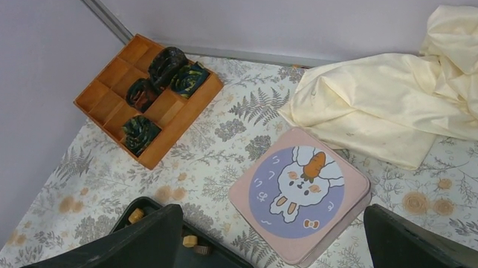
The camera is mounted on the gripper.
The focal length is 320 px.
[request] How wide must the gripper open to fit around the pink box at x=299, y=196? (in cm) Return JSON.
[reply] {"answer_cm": 19.0}
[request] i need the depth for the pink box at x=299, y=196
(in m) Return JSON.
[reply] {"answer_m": 0.528}
